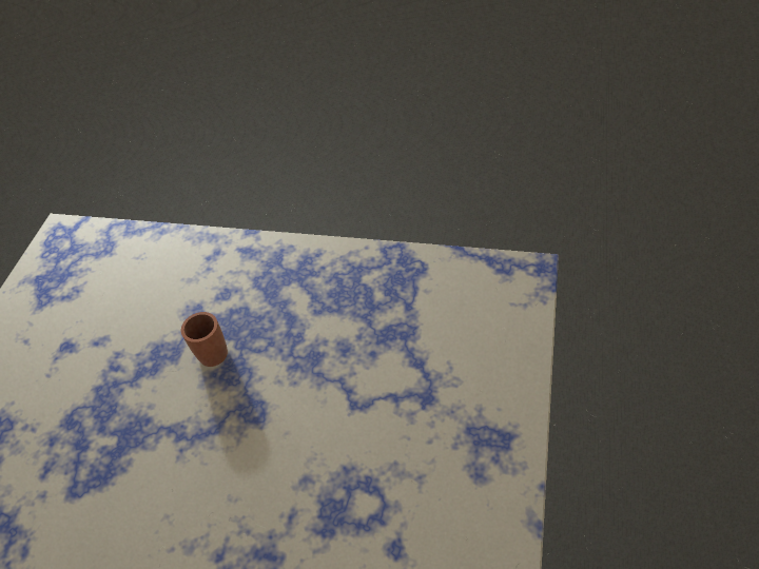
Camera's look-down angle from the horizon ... 51 degrees
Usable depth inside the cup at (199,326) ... 5.5 cm
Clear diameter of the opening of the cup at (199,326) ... 3.7 cm
